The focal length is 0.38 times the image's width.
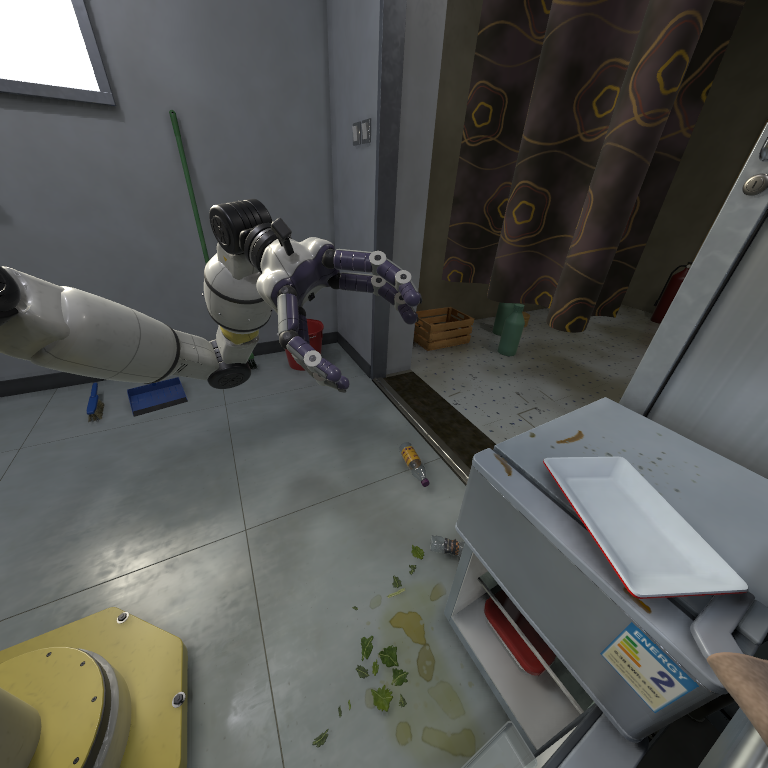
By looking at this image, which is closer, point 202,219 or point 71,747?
point 71,747

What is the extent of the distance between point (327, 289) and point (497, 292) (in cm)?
130.0

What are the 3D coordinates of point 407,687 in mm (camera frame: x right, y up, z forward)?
(57, -741, 778)

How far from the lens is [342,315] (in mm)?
2246

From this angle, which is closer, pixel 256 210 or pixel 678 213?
pixel 256 210

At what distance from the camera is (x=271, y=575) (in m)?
0.985

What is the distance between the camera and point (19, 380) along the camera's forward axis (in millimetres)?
1684

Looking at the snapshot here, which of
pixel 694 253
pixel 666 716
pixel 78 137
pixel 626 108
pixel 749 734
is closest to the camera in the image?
pixel 749 734

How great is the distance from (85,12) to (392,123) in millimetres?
1227

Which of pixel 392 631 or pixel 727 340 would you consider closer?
pixel 727 340

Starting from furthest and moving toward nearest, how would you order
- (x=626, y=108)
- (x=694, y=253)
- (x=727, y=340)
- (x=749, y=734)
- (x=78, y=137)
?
(x=694, y=253)
(x=78, y=137)
(x=626, y=108)
(x=727, y=340)
(x=749, y=734)

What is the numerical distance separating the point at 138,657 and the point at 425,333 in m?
2.097

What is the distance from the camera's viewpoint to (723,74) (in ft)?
8.708

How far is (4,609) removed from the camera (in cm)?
87.9

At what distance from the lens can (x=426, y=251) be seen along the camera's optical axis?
2427mm

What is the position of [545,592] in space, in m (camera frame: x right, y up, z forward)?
(0.233, -0.301, 0.460)

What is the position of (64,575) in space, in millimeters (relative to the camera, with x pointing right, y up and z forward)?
(-962, -576, 959)

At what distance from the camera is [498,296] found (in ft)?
4.196

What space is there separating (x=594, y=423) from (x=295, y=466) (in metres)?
1.118

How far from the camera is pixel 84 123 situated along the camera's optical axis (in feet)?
4.492

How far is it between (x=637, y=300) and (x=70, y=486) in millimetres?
4817

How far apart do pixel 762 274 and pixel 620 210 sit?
44.7cm

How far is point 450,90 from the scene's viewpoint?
1.960m
